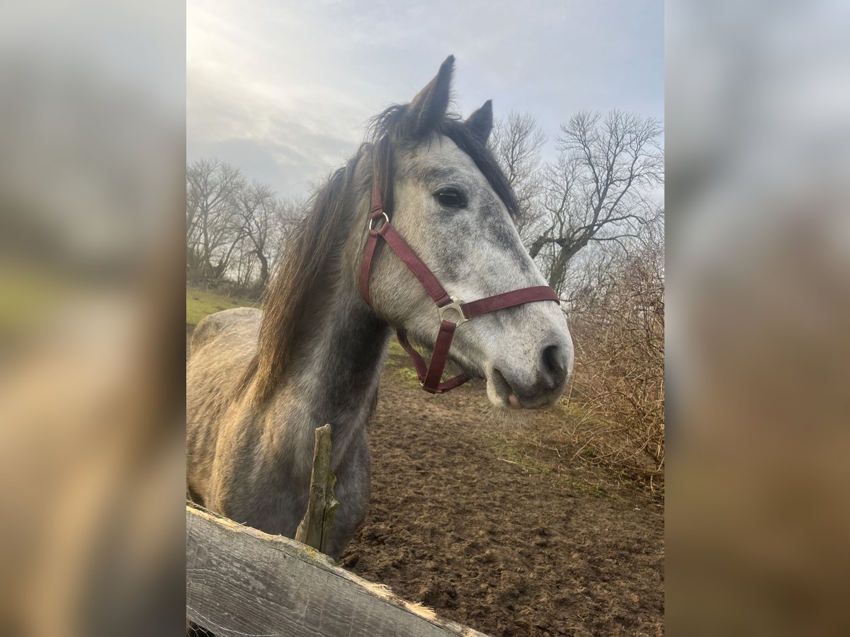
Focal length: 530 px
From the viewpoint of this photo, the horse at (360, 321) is 114 centimetres away.
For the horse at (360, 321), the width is 65 centimetres.
